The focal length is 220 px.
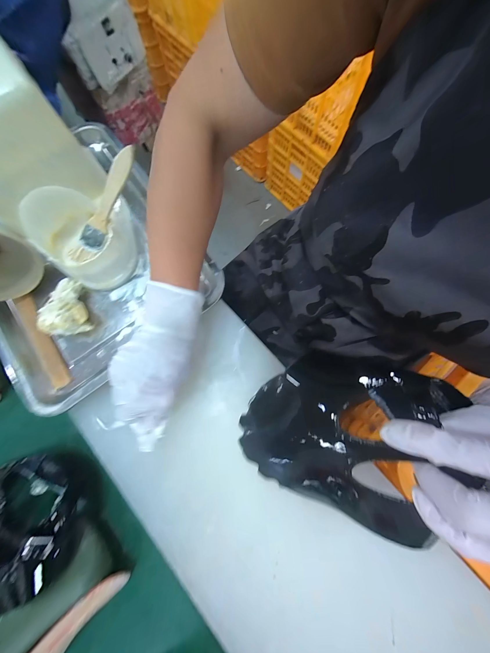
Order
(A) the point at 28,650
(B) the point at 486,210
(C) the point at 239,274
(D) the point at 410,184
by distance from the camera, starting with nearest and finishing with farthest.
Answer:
(B) the point at 486,210 < (D) the point at 410,184 < (A) the point at 28,650 < (C) the point at 239,274

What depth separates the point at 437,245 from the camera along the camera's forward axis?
169 millimetres

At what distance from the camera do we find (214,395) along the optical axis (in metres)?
0.292

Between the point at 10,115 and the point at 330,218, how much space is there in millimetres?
317

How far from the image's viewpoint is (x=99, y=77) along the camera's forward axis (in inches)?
30.06

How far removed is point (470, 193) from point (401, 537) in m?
0.261

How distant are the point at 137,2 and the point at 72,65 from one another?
79.9 cm

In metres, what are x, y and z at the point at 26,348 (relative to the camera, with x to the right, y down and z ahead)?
(-0.290, 0.029, 0.295)

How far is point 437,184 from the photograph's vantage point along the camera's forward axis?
0.146 metres

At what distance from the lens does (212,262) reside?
12.02 inches

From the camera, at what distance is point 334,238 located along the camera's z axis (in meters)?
0.240

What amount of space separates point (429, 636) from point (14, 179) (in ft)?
2.323

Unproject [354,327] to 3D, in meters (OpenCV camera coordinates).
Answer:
(0.162, 0.002, 0.330)

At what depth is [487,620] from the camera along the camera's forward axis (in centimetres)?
26.8

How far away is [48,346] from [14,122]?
24.4cm

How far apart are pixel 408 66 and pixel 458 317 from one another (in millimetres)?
182

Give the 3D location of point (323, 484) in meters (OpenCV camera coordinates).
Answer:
(0.078, 0.157, 0.221)

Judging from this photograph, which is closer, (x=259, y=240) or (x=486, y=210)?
(x=486, y=210)

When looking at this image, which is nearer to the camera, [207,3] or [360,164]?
[360,164]

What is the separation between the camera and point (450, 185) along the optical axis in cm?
14.2

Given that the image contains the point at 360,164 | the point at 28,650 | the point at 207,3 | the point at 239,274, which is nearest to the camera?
the point at 360,164

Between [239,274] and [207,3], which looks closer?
[239,274]

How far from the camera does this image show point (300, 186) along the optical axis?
3.529 ft
